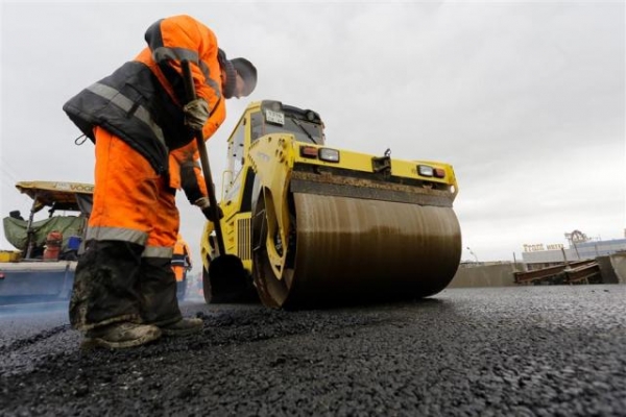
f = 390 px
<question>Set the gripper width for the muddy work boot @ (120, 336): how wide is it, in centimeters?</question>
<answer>That'd be about 9.5 cm.</answer>
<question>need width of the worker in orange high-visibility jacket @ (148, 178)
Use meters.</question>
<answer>Probably around 0.483 m.</answer>
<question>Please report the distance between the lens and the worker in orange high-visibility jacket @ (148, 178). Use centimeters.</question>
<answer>About 163.5 cm.</answer>
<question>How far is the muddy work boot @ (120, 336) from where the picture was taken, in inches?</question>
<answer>It's 57.1 in away.</answer>
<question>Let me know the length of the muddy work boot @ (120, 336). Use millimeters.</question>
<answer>Roughly 297 mm.</answer>
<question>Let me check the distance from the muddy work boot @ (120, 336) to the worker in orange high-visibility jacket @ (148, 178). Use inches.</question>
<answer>I'd say 24.9 in.</answer>
